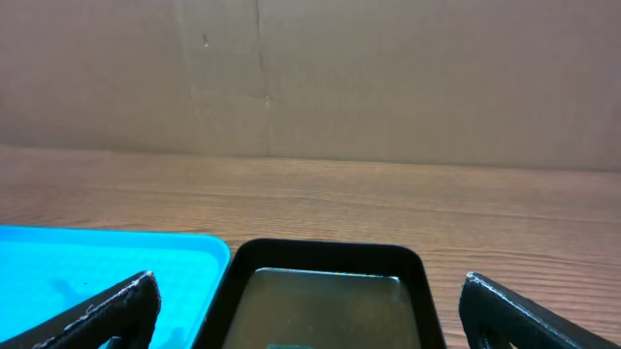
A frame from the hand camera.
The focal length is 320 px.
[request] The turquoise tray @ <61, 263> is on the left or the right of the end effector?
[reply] left
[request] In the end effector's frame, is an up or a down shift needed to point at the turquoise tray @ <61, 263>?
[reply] down
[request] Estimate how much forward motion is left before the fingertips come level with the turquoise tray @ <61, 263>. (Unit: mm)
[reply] about 220 mm
